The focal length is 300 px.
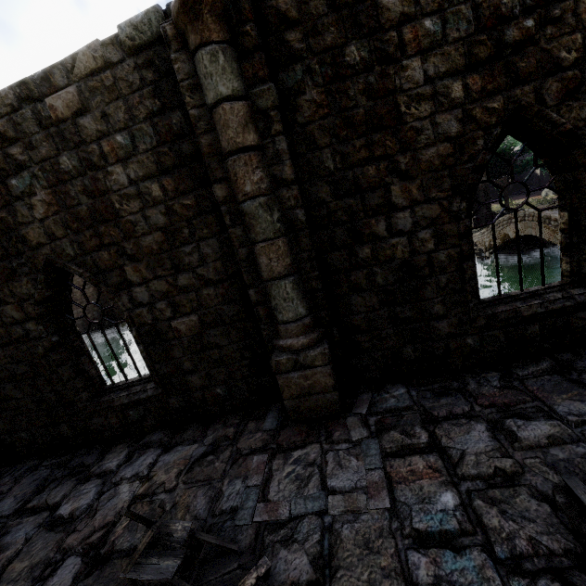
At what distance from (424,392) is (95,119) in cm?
728

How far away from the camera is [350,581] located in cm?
300

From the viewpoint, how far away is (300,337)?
508cm

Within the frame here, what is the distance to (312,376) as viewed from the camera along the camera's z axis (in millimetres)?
5095

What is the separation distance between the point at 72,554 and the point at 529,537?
588 cm

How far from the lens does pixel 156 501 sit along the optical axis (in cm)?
478

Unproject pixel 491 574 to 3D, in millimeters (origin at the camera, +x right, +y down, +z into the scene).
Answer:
(1855, 2625, 2760)

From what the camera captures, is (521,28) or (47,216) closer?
(521,28)

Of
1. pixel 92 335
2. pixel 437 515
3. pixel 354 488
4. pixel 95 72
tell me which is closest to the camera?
pixel 437 515

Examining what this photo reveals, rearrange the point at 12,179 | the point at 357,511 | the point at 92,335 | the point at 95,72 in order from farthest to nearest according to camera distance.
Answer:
the point at 92,335
the point at 12,179
the point at 95,72
the point at 357,511

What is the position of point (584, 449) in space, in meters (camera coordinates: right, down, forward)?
(3.54, 1.90, 3.58)

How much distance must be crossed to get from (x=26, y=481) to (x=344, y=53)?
10050 mm

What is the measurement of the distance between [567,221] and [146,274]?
7.41 meters

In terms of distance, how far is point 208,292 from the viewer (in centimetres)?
565

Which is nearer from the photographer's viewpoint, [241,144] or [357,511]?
[357,511]

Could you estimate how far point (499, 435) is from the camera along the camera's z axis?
13.4 ft

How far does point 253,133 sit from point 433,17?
2.98 meters

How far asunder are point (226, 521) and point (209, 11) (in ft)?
22.1

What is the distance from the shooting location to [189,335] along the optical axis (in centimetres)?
592

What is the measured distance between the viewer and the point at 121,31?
442 centimetres

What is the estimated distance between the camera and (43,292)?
5.91m

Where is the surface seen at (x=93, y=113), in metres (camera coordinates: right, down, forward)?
(-3.27, -2.93, 4.87)

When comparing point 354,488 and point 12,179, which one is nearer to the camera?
point 354,488
